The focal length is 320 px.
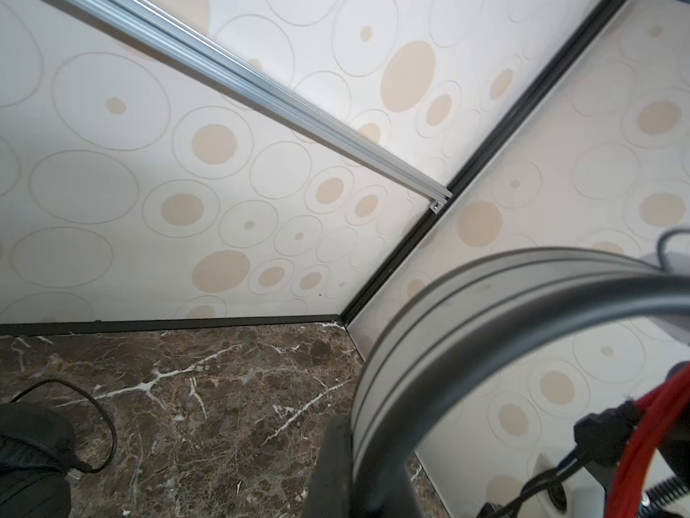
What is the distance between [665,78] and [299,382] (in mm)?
870

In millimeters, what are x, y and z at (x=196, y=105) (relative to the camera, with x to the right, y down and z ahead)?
(-181, -176, 396)

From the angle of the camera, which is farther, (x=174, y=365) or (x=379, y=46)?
(x=174, y=365)

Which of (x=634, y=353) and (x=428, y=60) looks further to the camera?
(x=634, y=353)

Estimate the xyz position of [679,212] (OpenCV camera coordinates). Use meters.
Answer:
(0.569, -0.074, 0.519)

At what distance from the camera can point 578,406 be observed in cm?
58.9

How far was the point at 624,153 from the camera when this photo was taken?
0.577 meters

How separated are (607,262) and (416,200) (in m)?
0.726

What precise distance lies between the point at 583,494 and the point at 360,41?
1.614 ft

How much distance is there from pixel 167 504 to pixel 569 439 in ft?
2.198

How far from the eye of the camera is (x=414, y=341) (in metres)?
0.071

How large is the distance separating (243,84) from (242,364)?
1.491 feet

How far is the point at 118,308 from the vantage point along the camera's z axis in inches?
21.63

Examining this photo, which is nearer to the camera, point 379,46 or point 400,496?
point 400,496

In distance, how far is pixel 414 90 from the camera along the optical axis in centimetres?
53.1

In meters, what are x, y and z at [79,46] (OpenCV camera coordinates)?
(-0.253, -0.190, 0.311)

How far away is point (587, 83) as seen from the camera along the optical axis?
24.70 inches

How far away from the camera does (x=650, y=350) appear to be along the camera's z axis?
1.736 ft

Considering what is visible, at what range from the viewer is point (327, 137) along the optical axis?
0.474 meters

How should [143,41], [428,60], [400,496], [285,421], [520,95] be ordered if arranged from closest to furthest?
[400,496] < [143,41] < [428,60] < [285,421] < [520,95]

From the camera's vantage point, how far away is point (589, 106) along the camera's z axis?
622 mm

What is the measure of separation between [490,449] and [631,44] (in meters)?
0.809

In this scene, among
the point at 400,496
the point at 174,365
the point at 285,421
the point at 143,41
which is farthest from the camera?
the point at 285,421
